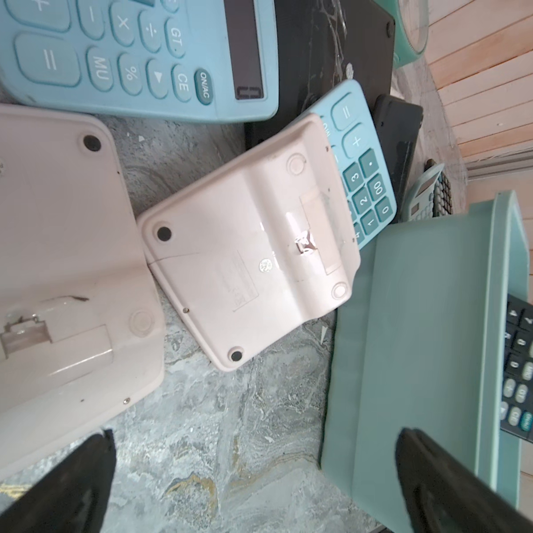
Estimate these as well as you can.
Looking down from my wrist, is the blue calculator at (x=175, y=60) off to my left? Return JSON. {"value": true}
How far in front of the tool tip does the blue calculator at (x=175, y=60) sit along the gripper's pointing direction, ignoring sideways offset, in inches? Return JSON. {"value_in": 5.1}
